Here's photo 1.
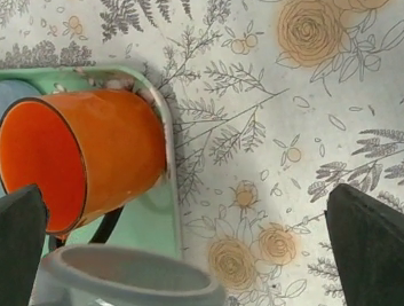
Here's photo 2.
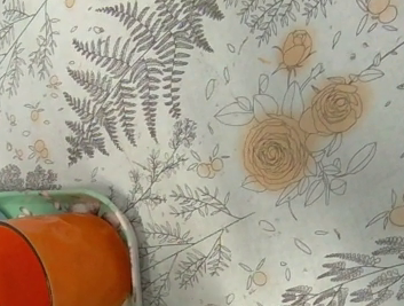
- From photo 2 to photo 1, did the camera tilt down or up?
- down
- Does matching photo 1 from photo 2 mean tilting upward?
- no
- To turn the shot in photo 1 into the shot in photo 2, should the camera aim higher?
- yes
